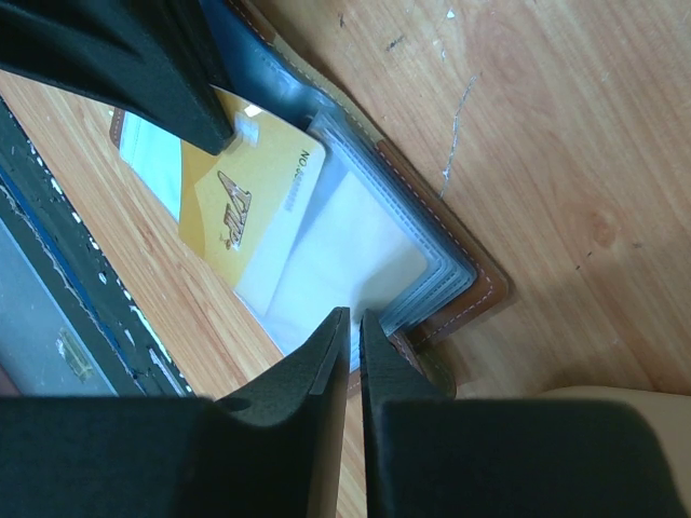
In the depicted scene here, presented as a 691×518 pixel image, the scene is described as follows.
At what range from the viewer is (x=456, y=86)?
11.7cm

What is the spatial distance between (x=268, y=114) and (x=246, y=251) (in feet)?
0.188

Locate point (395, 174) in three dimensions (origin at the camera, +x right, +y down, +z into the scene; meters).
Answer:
(0.015, -0.024, 0.133)

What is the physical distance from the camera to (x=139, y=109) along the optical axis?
140 mm

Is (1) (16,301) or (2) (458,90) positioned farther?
(1) (16,301)

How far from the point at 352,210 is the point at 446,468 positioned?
111 mm

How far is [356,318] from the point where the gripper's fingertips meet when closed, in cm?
0.5

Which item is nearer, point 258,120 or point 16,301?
point 258,120

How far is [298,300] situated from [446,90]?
0.087 meters

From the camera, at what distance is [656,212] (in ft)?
0.327

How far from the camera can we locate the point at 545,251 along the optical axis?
0.392ft

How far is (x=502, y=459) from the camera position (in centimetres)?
3.1

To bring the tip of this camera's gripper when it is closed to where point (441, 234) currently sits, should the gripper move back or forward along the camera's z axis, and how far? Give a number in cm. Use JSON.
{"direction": "back", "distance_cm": 1.9}

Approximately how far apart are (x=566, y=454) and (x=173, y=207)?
0.189 m

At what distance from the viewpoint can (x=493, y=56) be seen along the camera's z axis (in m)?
0.108

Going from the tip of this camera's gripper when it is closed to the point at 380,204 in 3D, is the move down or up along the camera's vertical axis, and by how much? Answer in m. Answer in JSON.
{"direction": "up", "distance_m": 0.034}

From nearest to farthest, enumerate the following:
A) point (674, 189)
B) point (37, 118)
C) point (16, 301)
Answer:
point (674, 189) < point (37, 118) < point (16, 301)

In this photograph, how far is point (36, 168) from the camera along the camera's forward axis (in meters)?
0.306

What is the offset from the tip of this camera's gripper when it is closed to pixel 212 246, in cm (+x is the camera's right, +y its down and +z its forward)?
(-5.5, -2.4, 3.8)

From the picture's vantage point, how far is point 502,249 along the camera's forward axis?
4.99 inches

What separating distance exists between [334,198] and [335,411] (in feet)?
0.203

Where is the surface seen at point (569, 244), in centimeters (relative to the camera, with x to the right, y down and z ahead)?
(5.7, -0.4, 11.4)

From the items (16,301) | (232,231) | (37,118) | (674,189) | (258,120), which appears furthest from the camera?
(16,301)

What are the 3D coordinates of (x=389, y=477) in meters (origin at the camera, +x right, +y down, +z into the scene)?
(0.003, 0.015, 0.031)

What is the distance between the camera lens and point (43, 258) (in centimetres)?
35.8

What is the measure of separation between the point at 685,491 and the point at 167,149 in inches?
7.18

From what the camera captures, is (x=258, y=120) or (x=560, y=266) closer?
(x=560, y=266)
